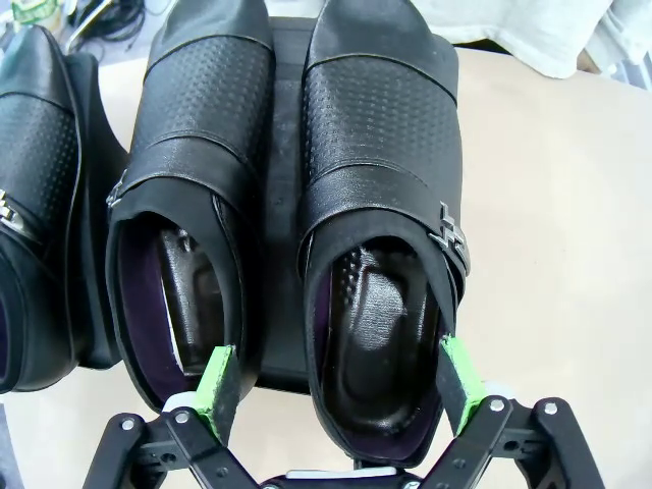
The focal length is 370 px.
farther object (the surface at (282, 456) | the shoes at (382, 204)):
the surface at (282, 456)
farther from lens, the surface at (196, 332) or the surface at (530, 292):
the surface at (530, 292)
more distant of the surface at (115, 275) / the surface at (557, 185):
the surface at (557, 185)
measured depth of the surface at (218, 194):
14 centimeters
